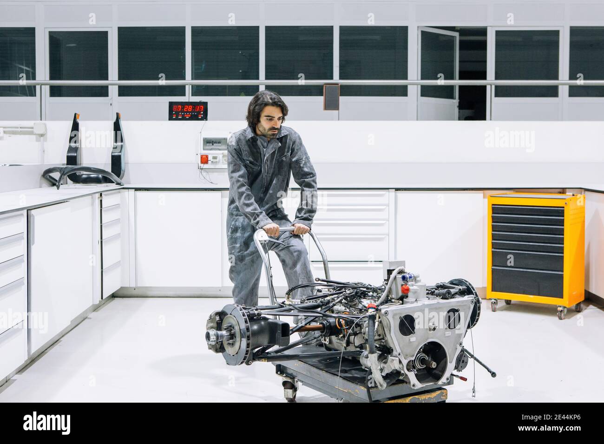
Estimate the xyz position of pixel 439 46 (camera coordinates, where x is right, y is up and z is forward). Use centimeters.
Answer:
(176, 226, 825)

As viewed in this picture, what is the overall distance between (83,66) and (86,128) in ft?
12.4

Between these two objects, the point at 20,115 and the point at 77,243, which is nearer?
the point at 77,243

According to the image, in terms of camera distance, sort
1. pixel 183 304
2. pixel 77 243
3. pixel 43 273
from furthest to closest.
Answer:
pixel 183 304, pixel 77 243, pixel 43 273

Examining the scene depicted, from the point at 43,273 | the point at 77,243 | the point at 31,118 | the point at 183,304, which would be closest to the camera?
the point at 43,273

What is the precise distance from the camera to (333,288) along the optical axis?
247 centimetres

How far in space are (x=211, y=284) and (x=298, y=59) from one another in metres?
4.37

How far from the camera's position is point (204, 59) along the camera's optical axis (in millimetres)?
8109

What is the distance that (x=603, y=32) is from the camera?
8266 millimetres

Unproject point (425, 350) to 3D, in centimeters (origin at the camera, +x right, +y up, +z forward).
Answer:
(41, -43, 215)

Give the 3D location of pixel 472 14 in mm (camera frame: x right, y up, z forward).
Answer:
(2147, 2614, 8078)

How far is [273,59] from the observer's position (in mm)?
8055

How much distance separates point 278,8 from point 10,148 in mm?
4212

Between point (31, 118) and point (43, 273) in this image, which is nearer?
point (43, 273)

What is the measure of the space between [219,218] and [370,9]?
14.8 feet

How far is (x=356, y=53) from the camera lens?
8.14 meters

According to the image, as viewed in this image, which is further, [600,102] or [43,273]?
[600,102]

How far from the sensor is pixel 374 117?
7.89 m

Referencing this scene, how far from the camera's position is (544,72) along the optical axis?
8328 millimetres

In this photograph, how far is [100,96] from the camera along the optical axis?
7883 millimetres

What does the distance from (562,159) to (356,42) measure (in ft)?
13.3

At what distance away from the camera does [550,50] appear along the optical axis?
826 cm

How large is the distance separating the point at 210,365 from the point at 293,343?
0.95m
